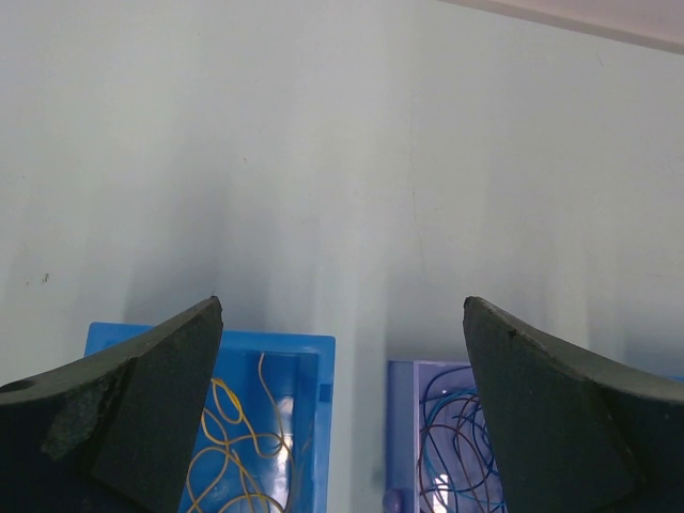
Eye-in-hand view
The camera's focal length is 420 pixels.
How far is the purple plastic bin @ x=409, y=378 laterally from where the fingertips are? -> Right by 0.052 m.
what depth is the purple plastic bin @ x=409, y=378 at -> About 0.325 m.
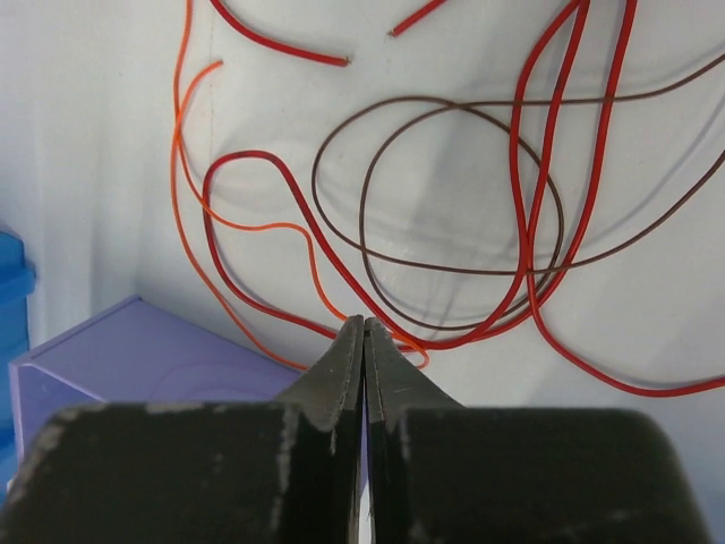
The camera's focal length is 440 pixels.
How far is the purple plastic bin @ x=134, y=351 laterally from where the fingertips are? -> Left by 0.117 m.
what depth is the purple plastic bin @ x=134, y=351 at -> About 0.223 m.
